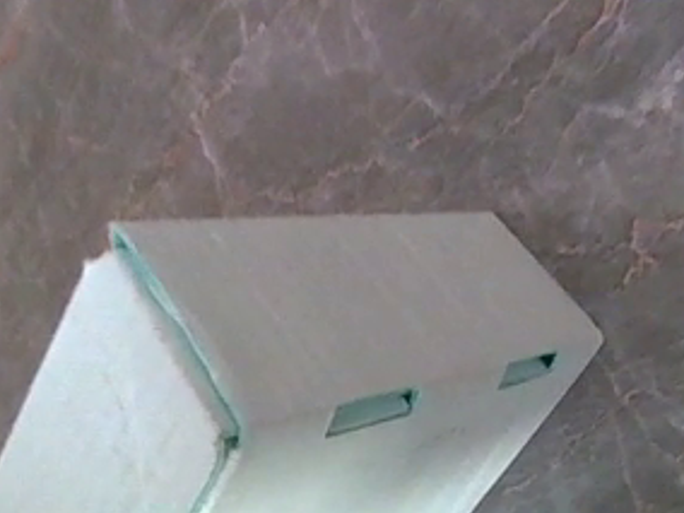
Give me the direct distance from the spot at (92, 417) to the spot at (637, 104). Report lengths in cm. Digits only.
12
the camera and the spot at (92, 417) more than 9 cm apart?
yep
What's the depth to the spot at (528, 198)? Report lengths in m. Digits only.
0.21
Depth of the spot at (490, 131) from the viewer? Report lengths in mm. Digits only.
216
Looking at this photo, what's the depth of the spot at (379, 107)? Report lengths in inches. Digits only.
9
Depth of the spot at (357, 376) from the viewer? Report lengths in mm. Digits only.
145
